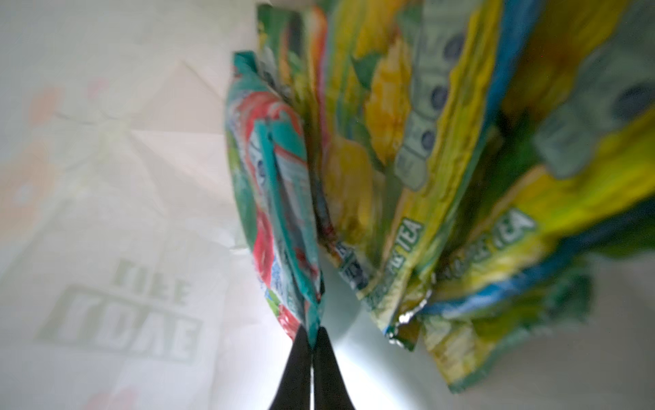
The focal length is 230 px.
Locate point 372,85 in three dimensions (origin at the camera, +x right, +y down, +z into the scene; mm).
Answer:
(19, -35, 71)

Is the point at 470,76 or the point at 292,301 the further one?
the point at 292,301

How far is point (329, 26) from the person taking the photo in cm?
7.4

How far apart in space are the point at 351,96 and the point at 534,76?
0.153 feet

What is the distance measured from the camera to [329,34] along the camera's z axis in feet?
0.246

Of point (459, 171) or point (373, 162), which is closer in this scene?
point (459, 171)

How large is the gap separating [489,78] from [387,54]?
0.086 ft

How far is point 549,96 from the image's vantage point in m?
0.052

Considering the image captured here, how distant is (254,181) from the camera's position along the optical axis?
0.089 metres

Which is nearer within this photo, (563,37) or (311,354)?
(563,37)

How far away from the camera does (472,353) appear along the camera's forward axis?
9.1cm

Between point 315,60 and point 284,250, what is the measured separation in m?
0.066

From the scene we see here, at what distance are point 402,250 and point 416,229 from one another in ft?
0.033

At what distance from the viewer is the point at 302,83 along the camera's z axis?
9.1 cm

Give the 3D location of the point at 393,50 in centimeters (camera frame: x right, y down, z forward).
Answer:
(2.2, -3.9, 6.2)

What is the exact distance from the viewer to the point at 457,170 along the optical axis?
0.200 feet

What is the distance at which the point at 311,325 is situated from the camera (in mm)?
85
